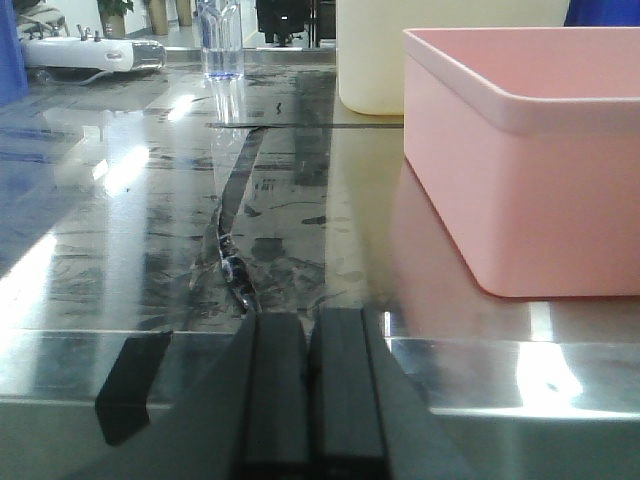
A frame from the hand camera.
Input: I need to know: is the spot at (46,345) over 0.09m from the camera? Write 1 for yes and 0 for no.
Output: 1
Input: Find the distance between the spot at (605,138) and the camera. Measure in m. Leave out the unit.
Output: 0.205
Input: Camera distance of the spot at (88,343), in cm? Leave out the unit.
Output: 20.5
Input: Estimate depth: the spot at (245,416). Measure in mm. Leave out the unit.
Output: 75
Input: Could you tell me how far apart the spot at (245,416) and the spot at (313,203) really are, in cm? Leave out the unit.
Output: 27.7
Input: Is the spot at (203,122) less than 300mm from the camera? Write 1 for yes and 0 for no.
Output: 0
